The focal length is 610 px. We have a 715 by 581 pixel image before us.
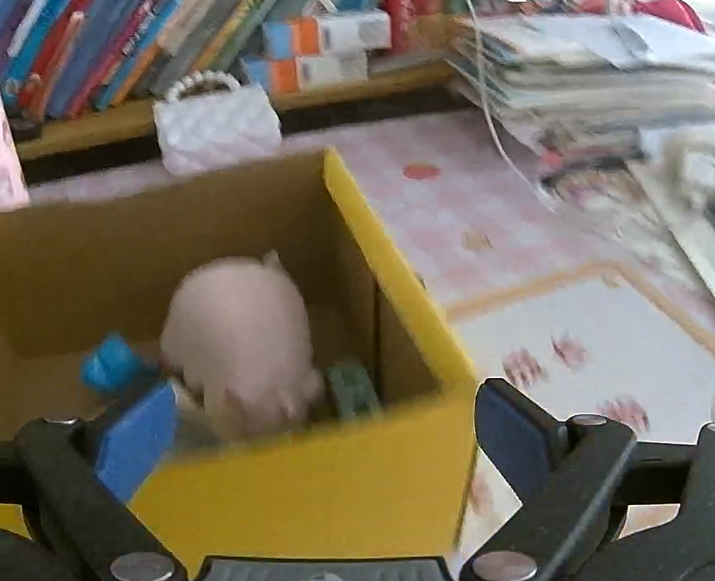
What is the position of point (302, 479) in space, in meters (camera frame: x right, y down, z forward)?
(-0.019, 0.066, 0.207)

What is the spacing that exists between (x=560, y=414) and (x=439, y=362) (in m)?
0.16

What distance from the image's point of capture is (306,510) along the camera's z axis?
0.721 feet

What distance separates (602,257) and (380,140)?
303 mm

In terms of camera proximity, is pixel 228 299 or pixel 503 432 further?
pixel 228 299

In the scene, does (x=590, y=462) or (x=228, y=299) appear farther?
(x=228, y=299)

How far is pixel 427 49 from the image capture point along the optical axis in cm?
78.2

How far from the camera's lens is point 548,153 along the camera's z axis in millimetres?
601

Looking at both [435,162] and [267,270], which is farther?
[435,162]

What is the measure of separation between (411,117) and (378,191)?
0.648 feet

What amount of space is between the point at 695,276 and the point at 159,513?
1.421ft

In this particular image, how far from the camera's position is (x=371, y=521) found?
239 millimetres

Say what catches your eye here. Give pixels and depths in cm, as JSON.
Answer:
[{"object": "plush", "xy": [242, 338], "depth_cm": 31.3}, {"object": "box", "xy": [404, 278], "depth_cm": 26.9}]

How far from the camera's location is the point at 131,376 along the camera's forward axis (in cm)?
34.9

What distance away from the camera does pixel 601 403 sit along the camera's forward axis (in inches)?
14.00

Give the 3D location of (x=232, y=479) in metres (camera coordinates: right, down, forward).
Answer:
(-0.041, 0.064, 0.197)

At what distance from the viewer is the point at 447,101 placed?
0.77 metres

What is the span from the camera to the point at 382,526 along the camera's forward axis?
0.24m
